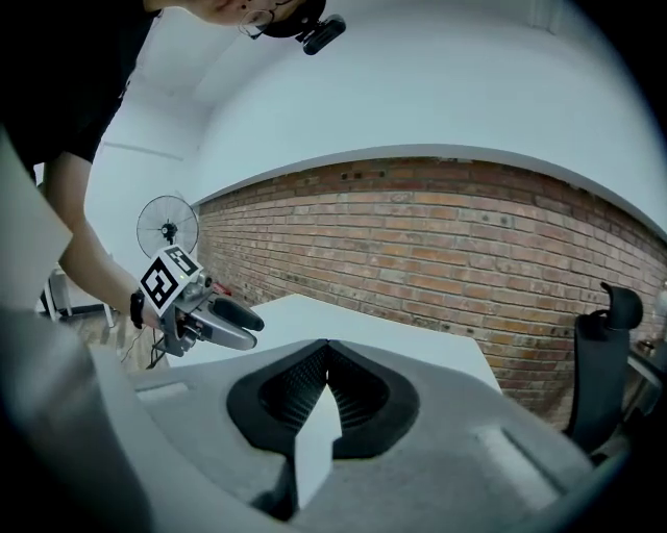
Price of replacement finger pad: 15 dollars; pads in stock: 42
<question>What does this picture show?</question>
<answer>A person in a dark top holds a gripper device with black-and-white square markers beside a white table in a room with a brick wall.</answer>
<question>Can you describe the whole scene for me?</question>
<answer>Your gripper's black ribbed fingers are in the foreground, with a white tabletop beyond them. On the left, a person wearing glasses and a dark top holds another gripper device with black-and-white markers on it. Behind them are a fan, a brick wall with white wall above it, and a black office chair on the right.</answer>
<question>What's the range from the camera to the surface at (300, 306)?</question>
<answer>~76.8 centimeters</answer>
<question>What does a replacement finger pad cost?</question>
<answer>A replacement finger pad costs 15 dollars.</answer>
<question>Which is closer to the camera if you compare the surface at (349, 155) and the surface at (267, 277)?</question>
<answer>the surface at (349, 155)</answer>
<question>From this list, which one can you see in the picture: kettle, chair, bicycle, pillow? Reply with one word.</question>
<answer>Chair</answer>
